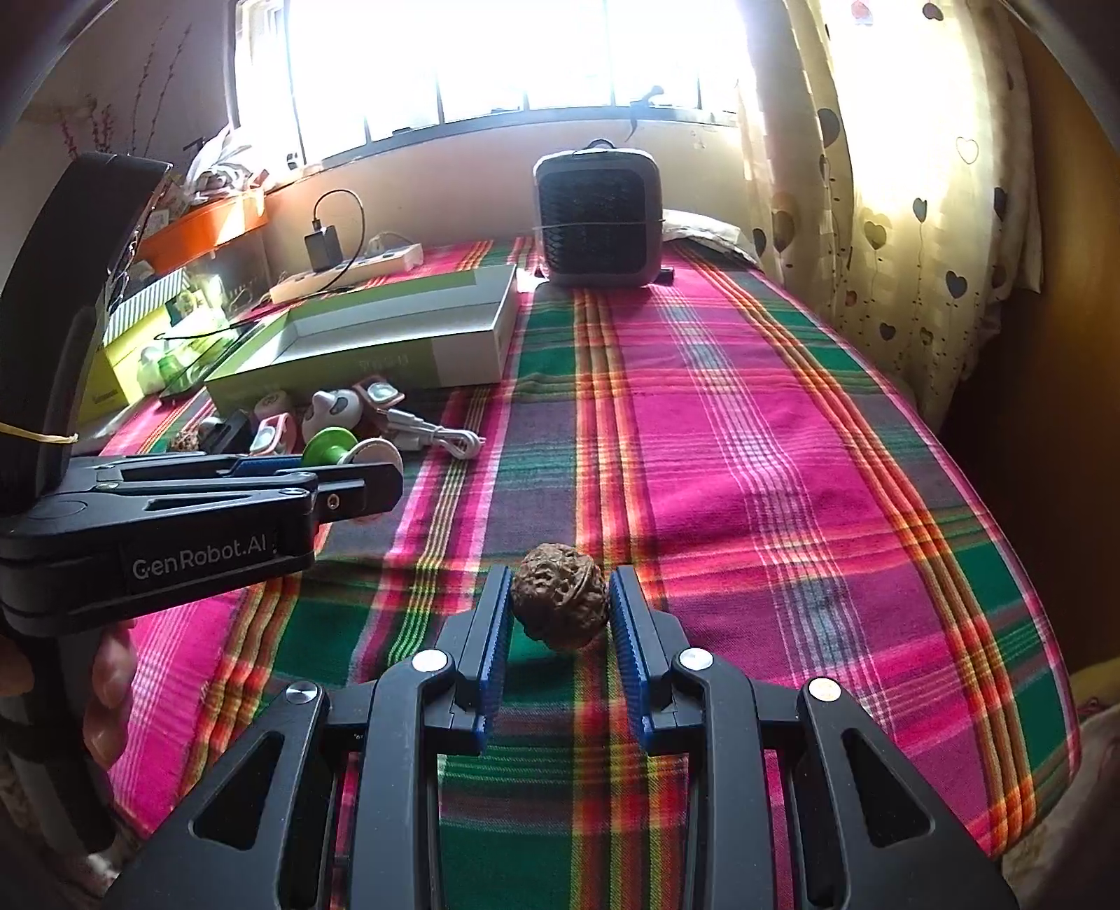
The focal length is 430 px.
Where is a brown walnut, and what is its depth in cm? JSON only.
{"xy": [558, 606], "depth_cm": 10.2}
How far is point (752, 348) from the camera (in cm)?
27.0
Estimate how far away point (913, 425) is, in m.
0.195
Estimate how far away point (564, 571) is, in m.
0.108
